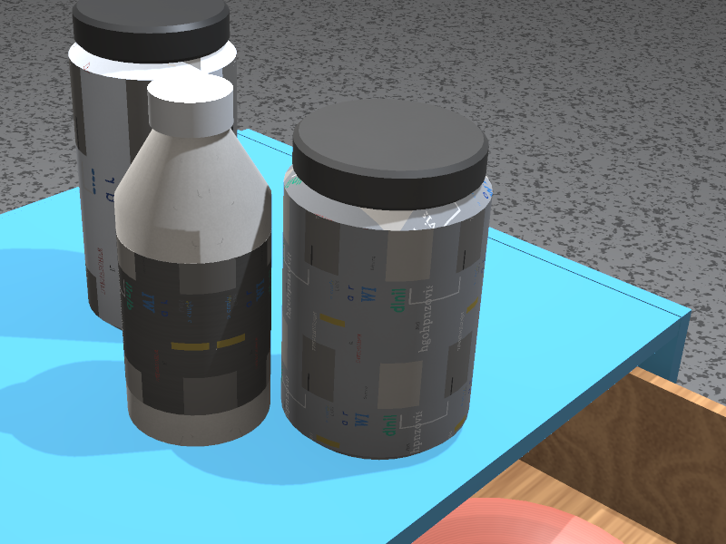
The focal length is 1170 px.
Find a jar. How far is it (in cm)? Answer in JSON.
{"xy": [382, 275], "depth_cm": 40.6}
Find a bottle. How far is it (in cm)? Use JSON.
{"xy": [194, 270], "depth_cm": 41.7}
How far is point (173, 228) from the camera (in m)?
0.409
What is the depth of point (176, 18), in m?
0.462
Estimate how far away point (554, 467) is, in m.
0.626
